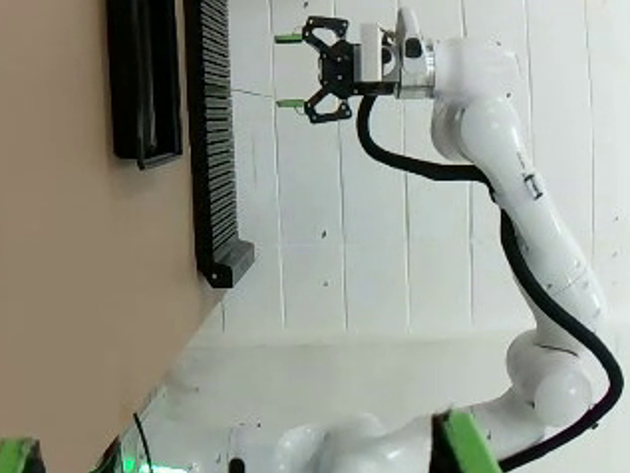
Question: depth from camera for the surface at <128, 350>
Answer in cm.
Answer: 64.9 centimeters

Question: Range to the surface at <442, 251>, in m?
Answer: 2.084 meters

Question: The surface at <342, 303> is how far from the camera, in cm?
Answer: 213.9 centimeters

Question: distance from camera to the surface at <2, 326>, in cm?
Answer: 41.8 centimeters

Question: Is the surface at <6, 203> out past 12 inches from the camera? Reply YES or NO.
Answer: YES

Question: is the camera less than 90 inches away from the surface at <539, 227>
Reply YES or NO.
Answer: YES

